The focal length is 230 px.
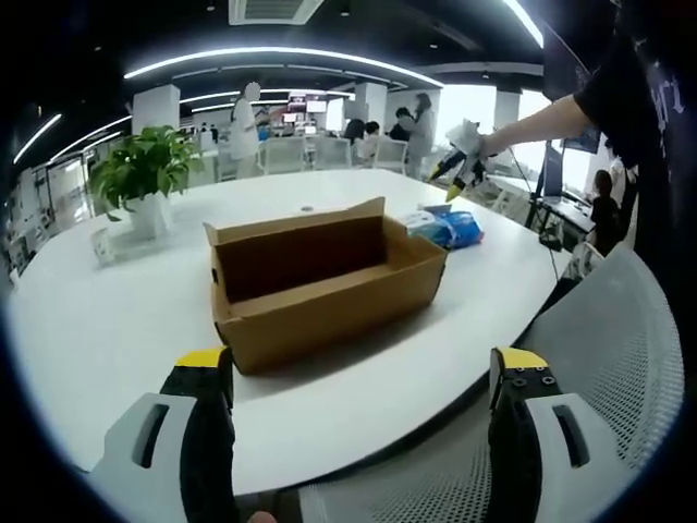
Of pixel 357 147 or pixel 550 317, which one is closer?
pixel 550 317

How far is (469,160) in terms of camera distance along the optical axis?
46.2 cm

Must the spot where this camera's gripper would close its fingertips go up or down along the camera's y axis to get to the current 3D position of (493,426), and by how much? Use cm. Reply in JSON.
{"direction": "down", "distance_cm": 2.1}

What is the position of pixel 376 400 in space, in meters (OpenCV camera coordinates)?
(0.019, 0.154, 0.206)

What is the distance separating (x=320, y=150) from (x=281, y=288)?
2.705 m

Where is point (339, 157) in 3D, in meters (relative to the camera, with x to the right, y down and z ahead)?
(-0.226, -1.142, 2.589)

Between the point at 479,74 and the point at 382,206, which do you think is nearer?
the point at 382,206

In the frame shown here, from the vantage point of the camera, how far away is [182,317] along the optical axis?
0.264m

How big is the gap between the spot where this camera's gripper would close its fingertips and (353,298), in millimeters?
115

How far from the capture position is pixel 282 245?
0.332 m

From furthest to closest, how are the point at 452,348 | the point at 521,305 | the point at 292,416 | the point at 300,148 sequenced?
the point at 300,148
the point at 521,305
the point at 452,348
the point at 292,416

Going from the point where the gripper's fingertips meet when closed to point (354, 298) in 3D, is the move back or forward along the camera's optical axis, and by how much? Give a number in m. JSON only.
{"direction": "forward", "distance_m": 0.116}

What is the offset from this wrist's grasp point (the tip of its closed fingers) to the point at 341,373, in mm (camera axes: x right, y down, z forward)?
(-16, 84, 109)

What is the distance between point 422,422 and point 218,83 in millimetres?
6891

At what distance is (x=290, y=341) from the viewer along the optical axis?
0.222 metres

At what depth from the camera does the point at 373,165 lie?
288.1cm

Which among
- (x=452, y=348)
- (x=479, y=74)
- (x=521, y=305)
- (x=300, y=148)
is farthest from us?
(x=479, y=74)

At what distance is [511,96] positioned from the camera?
3331mm

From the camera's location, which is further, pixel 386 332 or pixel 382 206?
pixel 382 206

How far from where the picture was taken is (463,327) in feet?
0.988

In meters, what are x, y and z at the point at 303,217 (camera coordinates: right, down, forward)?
(-0.120, -0.079, 0.494)

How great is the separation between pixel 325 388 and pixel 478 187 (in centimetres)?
493.3

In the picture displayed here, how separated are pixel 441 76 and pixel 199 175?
5.798 meters

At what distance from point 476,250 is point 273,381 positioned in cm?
51.0

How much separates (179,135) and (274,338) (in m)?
0.644

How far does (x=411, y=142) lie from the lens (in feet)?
9.430

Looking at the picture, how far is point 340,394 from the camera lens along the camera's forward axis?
0.209 m
